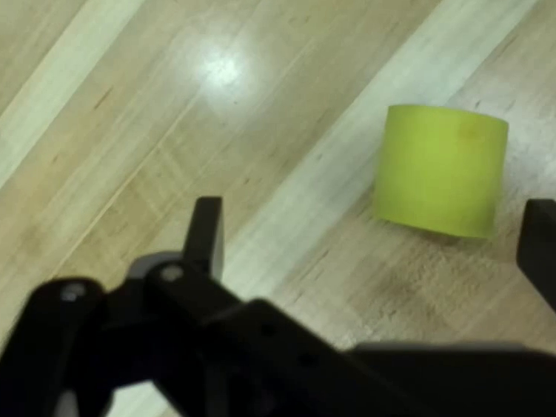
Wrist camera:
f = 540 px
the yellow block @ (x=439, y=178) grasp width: 36mm.
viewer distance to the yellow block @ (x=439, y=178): 159mm.
